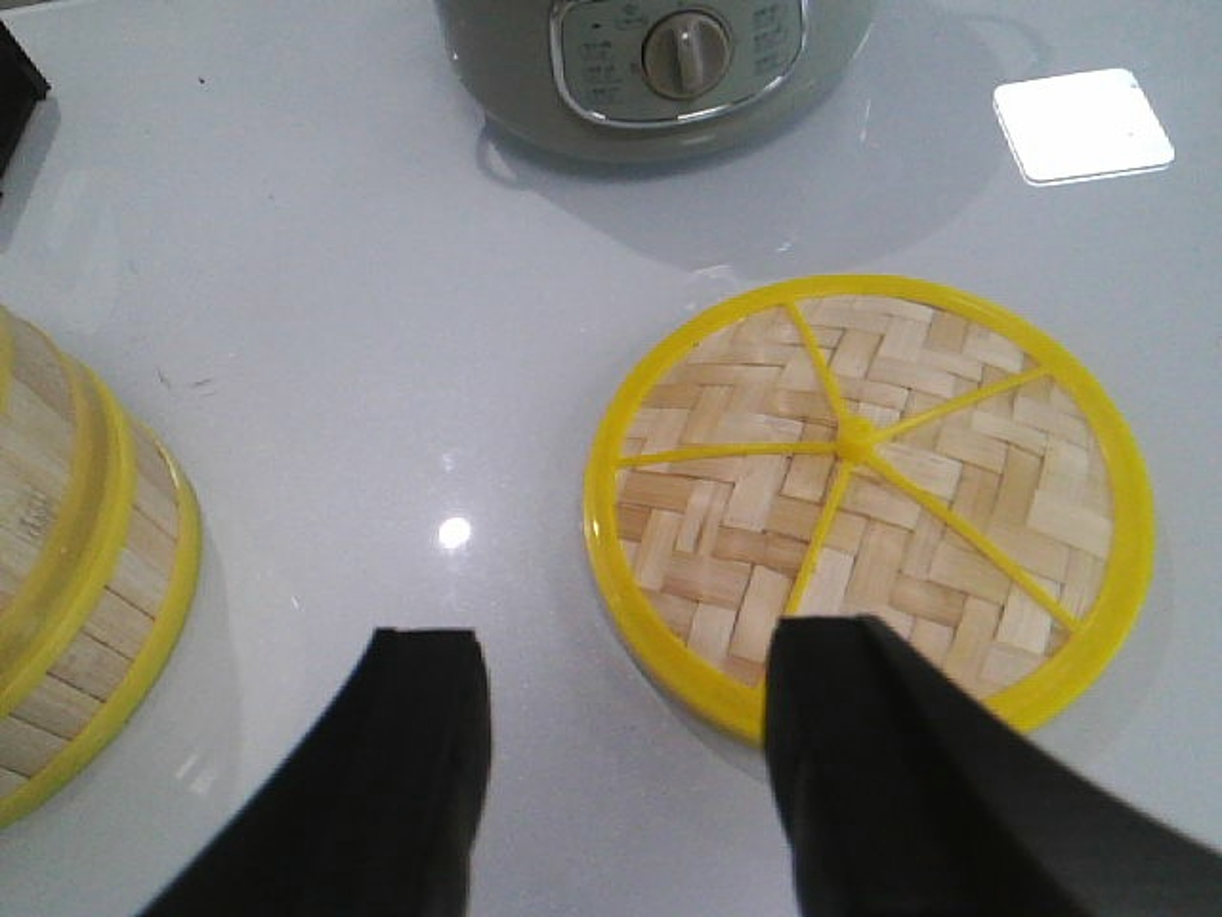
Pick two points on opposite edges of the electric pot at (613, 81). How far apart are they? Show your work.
Real span ≈ 19.9 cm
Edges: (463, 81), (835, 81)
Span in the image = 835 - 463 = 372 px
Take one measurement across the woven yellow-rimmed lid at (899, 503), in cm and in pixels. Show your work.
Real span ≈ 21.6 cm
Edges: (585, 517), (1147, 493)
Span in the image = √((1147 - 585)² + (517 - 493)²) = 563 px
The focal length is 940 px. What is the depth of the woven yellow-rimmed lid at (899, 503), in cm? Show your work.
Distance from the camera = focal length · real span / span in the image = 940 · 21.6 / 563 = 36.1 cm
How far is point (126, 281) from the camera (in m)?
0.536
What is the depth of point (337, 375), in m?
0.476
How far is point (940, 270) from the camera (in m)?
0.461
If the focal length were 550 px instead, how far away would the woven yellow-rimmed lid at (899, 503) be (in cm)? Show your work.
Distance from the camera = focal length · real span / span in the image = 550 · 21.6 / 563 = 21.1 cm
